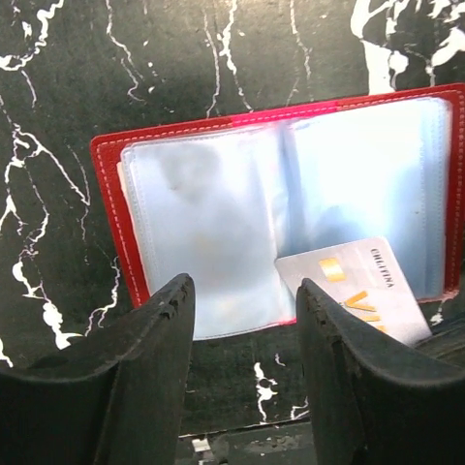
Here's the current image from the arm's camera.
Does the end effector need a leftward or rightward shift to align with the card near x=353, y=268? Right for the card near x=353, y=268.
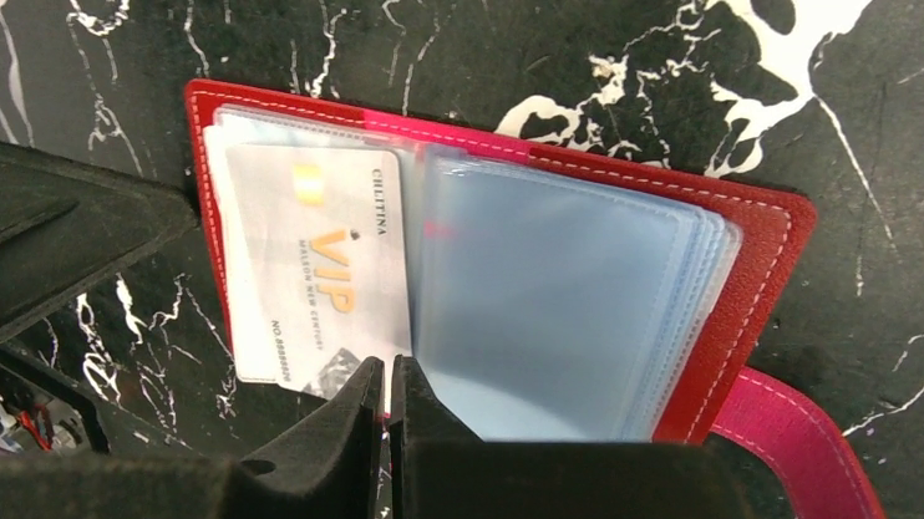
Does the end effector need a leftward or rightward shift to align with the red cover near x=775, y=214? Right for the red cover near x=775, y=214.
